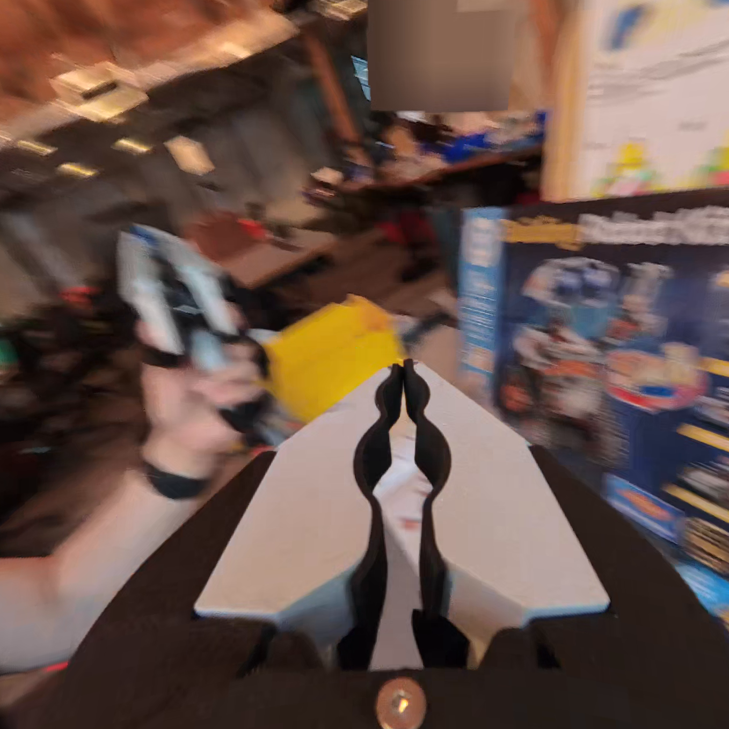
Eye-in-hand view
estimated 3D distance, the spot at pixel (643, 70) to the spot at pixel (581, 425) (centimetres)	26.9
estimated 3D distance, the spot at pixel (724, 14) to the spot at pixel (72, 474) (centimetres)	388.2
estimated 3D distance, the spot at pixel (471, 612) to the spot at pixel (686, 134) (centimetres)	37.6
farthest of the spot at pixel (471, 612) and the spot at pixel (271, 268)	spot at pixel (271, 268)
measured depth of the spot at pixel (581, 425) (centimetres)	32.1
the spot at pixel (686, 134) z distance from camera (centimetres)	30.0
